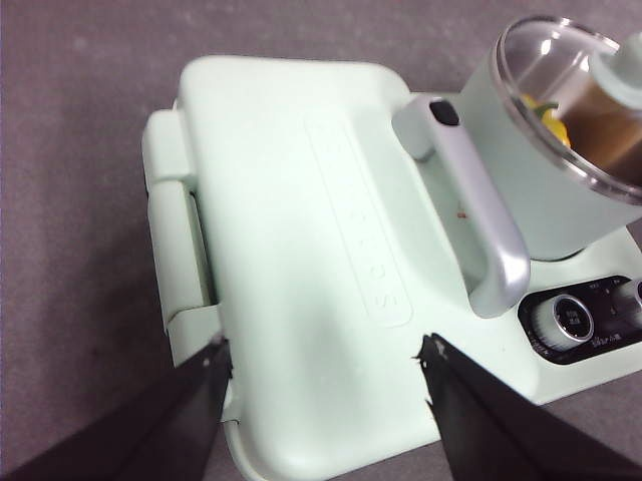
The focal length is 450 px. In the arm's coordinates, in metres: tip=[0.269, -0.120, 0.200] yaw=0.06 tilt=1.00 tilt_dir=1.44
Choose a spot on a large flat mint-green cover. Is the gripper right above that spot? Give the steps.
Large flat mint-green cover: at (301, 251)
Spot straight below the gripper: (273, 411)
Error right in the picture ≈ 0.008 m
Error up in the picture ≈ 0.082 m
Picture right, in the arm's axes = (cos(yaw), sin(yaw)) = (cos(0.06), sin(0.06)) = (0.998, 0.060)
Picture up, in the arm's axes = (-sin(yaw), cos(yaw)) = (-0.060, 0.998)
Move = error right × picture right + error up × picture up = 0.008 × (0.998, 0.060) + 0.082 × (-0.060, 0.998) = (0.003, 0.082) m
New position = tip + move = (0.269, -0.120) + (0.003, 0.082) = (0.272, -0.038) m
Distance to move = √(0.003² + 0.082²) = 0.082 m
Lined up (within 0.02 m)? 0.082 ≥ 0.02, so no
